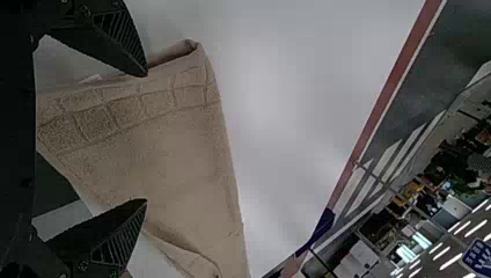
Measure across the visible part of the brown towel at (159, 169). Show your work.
Real size ≈ 18.7 cm
Edges: (74, 185), (230, 156)
Size in the image = √((230 - 74)² + (185 - 156)²) = 159 px
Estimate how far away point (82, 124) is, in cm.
21.4
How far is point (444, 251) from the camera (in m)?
7.192
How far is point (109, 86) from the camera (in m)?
0.206
